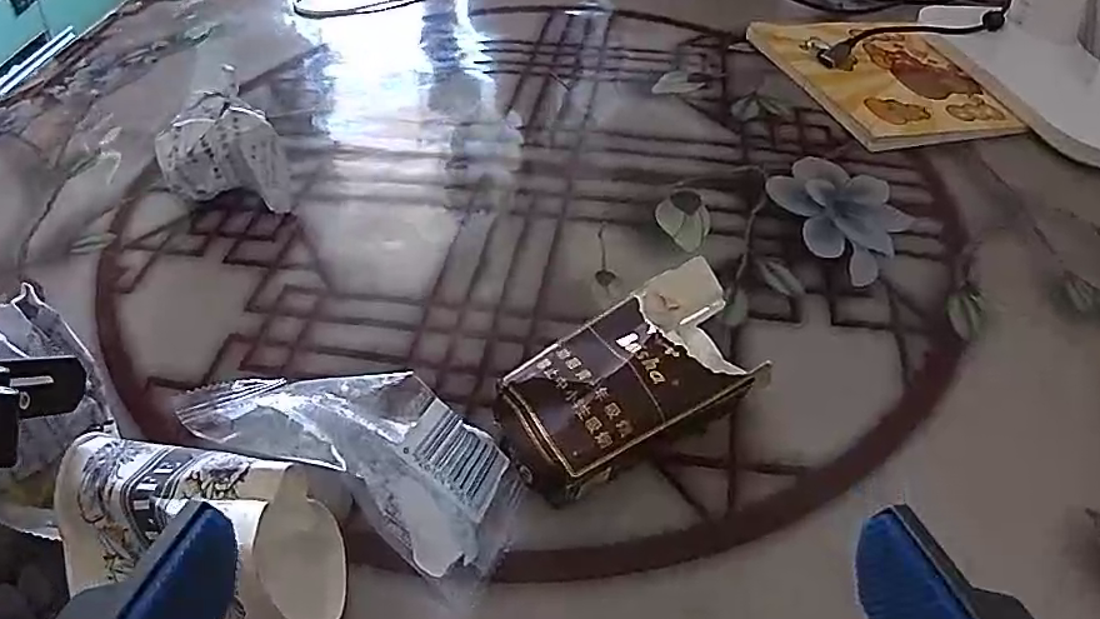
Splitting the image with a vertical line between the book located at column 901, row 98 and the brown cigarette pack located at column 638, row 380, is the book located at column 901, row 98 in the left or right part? right
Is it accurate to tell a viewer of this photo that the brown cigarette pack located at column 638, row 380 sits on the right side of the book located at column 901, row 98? no
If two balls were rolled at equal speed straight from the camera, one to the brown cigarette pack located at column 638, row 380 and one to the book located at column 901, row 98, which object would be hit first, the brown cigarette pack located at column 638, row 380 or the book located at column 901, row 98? the brown cigarette pack
